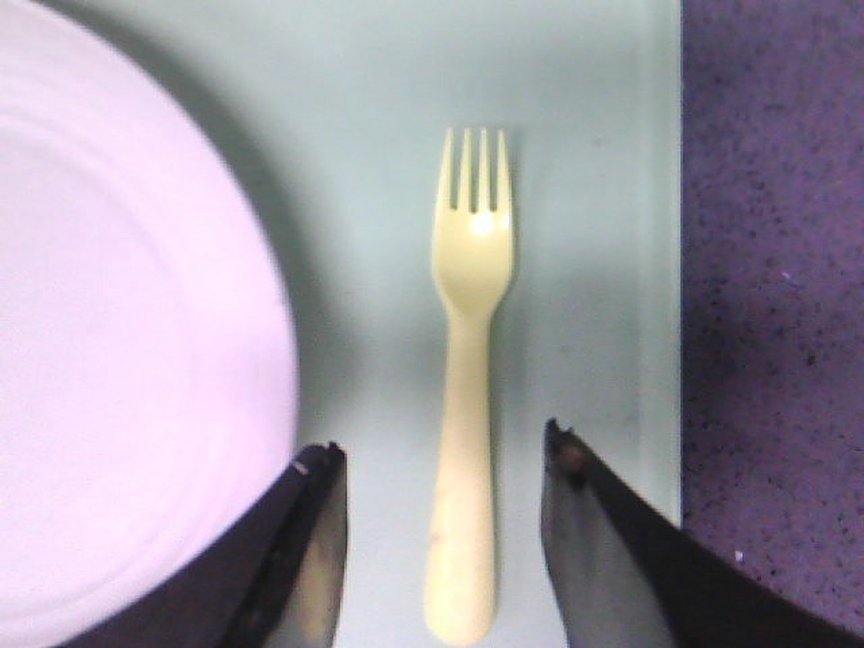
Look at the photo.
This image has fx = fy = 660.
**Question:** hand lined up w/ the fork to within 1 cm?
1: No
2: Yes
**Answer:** 1

